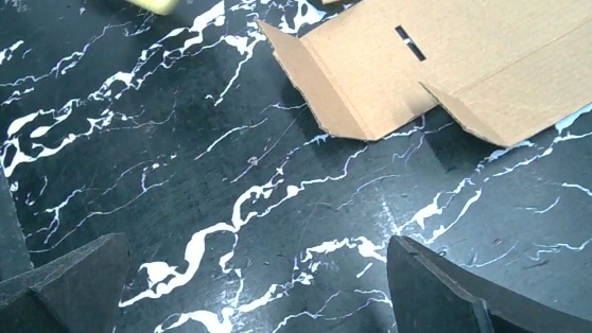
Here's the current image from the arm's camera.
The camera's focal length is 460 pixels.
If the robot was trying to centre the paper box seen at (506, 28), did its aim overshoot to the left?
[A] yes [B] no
A

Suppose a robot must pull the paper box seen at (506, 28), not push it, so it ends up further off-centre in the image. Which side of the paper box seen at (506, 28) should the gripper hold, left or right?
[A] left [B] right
B

